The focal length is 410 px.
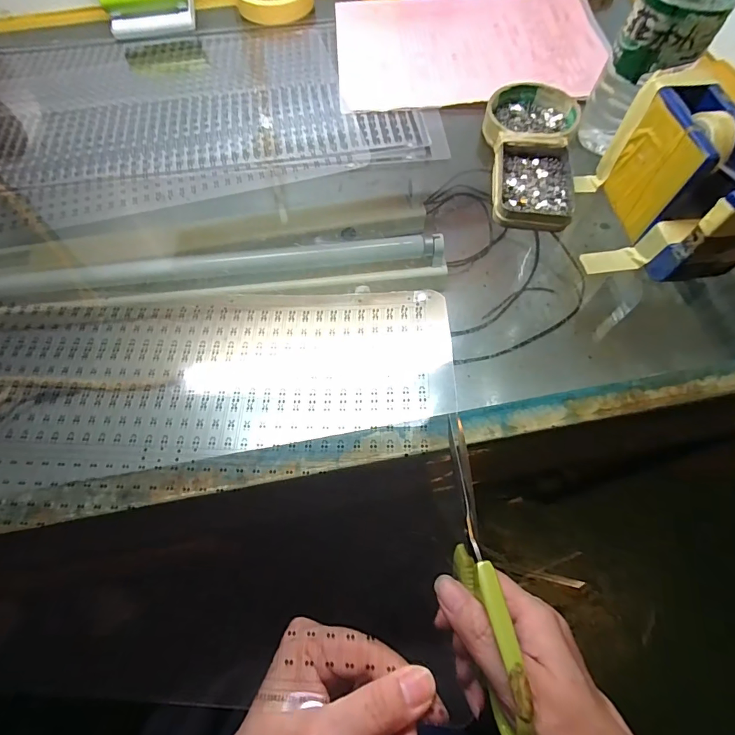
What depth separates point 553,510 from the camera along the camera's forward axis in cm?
97.6

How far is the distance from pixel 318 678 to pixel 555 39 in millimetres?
643

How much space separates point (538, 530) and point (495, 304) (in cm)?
67.0

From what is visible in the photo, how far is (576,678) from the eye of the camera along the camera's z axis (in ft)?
0.673

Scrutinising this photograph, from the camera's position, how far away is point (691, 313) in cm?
51.3

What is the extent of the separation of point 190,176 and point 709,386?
0.451 m

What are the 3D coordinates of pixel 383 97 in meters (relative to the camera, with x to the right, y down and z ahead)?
(0.015, -0.280, 0.427)

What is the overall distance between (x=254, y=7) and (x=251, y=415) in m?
0.530

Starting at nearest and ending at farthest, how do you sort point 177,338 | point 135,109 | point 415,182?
point 177,338 → point 135,109 → point 415,182

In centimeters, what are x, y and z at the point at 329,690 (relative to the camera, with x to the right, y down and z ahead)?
(-2.0, 16.3, 20.4)

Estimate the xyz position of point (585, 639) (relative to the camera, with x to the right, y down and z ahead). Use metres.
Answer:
(0.465, 0.584, 0.892)

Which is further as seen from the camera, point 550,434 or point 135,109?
point 550,434

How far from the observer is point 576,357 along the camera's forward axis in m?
0.486

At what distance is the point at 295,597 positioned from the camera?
53.6cm

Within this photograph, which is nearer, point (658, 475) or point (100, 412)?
point (100, 412)

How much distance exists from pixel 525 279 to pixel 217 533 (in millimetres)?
512

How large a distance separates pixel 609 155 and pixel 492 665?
15.09 inches

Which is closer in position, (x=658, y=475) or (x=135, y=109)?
(x=135, y=109)

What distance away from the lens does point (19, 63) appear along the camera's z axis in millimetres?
501

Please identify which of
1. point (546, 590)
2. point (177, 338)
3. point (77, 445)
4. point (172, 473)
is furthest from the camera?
point (546, 590)

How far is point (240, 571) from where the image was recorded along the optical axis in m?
0.520

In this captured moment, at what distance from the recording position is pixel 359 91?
0.431 metres

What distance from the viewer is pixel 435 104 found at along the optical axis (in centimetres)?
42.3
